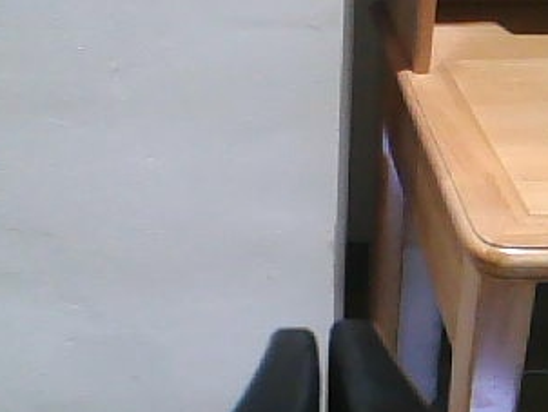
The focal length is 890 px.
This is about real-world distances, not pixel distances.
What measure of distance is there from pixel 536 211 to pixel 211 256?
376 millimetres

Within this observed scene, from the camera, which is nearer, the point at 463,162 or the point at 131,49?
the point at 463,162

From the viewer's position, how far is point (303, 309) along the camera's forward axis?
90.6 cm

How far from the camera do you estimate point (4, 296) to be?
88.8 cm

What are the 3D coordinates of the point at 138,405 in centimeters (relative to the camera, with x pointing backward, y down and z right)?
(-95.6, 20.7, -13.9)

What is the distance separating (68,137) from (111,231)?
10.2 centimetres

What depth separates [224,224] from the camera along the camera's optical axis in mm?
857

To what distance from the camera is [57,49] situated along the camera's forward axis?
772 millimetres

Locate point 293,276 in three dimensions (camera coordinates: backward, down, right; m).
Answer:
(-0.886, 0.069, 0.019)

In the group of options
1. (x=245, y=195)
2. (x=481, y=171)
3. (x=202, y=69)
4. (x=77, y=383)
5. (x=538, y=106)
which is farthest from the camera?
(x=77, y=383)

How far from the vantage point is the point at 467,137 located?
677mm

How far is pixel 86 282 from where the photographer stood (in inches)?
34.80

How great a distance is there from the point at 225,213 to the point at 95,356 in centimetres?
21.0

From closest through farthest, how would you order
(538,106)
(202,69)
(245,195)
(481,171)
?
(481,171) < (538,106) < (202,69) < (245,195)

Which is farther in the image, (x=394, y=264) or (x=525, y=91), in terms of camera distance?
(x=394, y=264)

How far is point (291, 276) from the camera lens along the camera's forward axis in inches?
34.89

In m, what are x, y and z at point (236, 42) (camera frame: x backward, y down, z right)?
(-0.770, -0.141, -0.032)

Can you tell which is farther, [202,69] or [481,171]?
[202,69]

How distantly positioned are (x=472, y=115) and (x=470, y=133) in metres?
0.038

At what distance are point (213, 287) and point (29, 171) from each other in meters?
0.206

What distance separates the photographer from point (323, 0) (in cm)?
75.3

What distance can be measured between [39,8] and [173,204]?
0.698ft

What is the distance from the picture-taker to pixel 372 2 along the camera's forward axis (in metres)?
0.939
